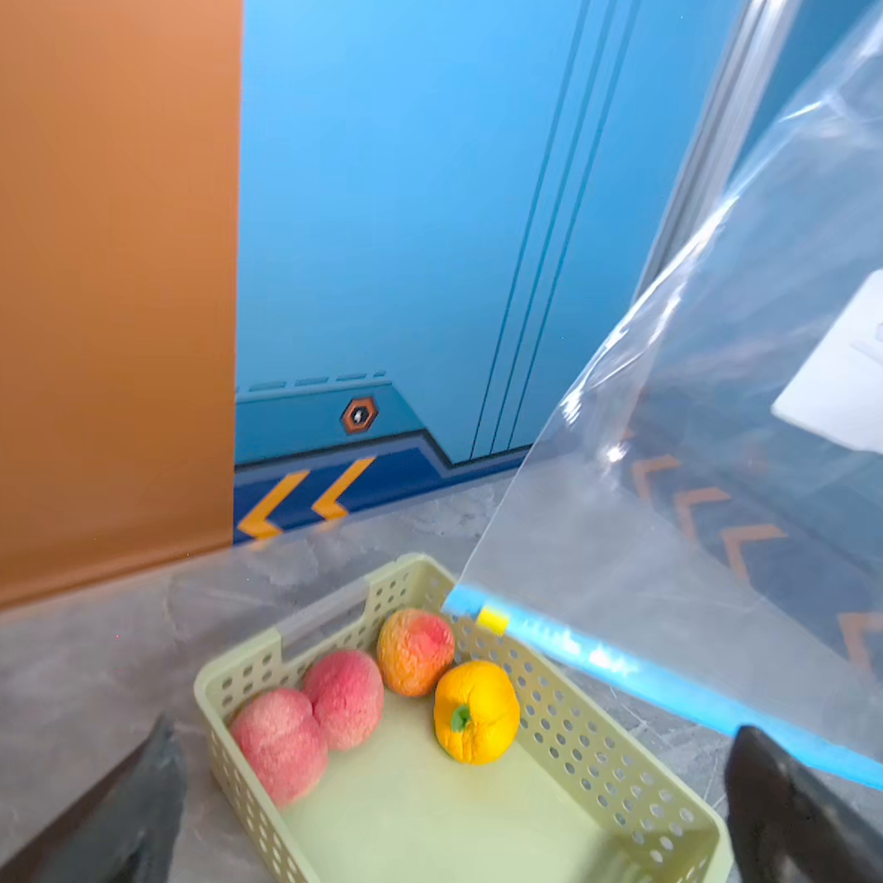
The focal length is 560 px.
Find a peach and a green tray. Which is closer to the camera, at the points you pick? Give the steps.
Peach: pixel (276, 732), depth ≈ 35.6 cm
Green tray: pixel (563, 846), depth ≈ 40.0 cm
Depths: 35.6 < 40.0
Closer: peach
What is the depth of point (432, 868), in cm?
36.8
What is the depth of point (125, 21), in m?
0.338
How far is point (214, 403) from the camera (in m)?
0.499
